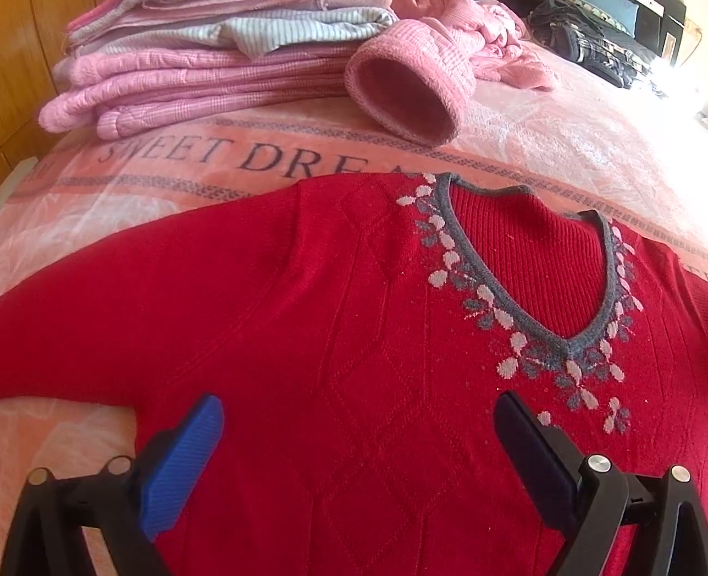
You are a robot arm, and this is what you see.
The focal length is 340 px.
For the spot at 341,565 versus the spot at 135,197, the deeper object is the spot at 135,197.
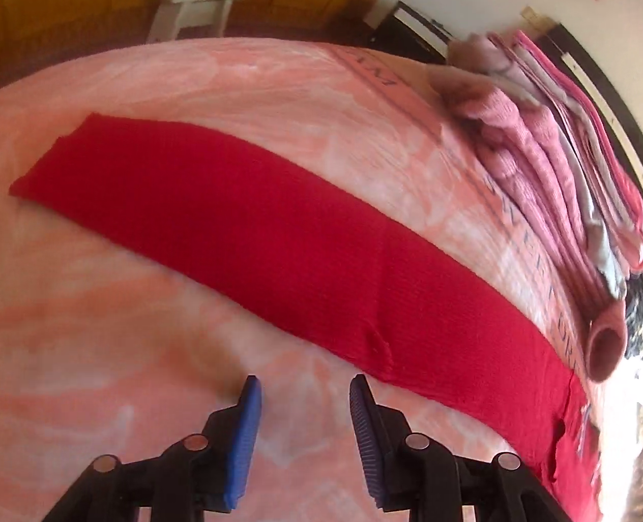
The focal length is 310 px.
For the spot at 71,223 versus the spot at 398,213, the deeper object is the spot at 398,213.
